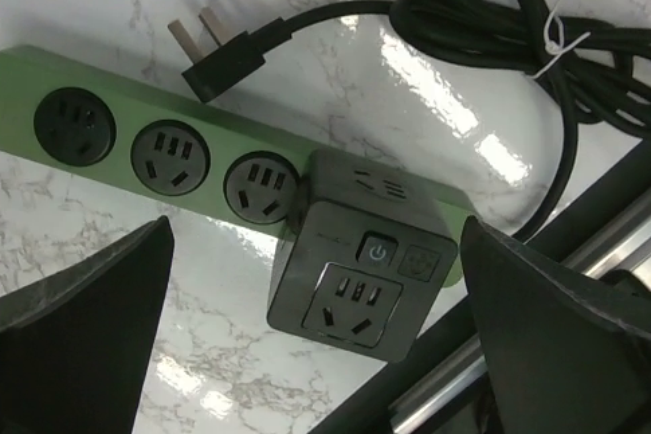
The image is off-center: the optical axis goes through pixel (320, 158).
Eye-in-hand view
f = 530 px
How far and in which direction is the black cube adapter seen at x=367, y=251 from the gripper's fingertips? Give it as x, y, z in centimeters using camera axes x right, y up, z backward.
(1.9, -1.3, -4.2)
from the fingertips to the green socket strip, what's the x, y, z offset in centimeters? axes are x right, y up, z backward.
(-13.6, 5.4, -8.2)
